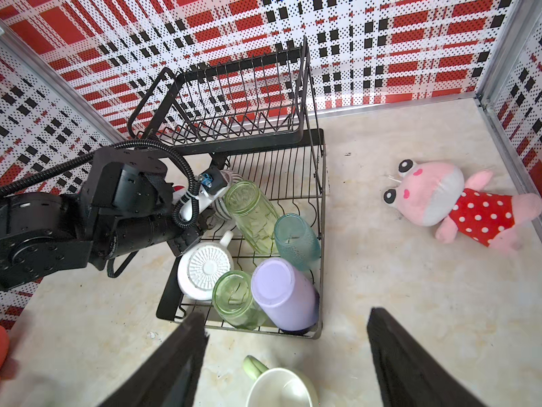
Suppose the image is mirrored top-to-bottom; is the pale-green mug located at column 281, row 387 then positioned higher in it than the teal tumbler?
Yes
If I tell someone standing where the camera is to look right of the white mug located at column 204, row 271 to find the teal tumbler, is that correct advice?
Yes
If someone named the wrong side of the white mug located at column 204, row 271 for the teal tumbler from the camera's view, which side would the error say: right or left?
Left
